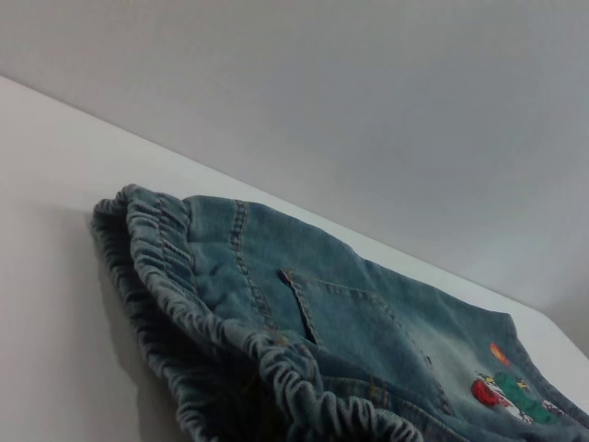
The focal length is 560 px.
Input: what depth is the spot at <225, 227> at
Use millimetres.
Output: It's roughly 310 mm from the lens.
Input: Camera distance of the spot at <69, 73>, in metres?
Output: The depth is 0.346 m.
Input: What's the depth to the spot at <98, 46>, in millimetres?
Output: Somewhere near 341 mm.
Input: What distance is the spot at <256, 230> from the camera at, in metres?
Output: 0.337 m, roughly.
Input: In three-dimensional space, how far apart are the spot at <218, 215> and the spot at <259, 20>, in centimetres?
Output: Around 13.7 cm, point to point.
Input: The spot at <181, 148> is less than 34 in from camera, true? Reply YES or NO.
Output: YES
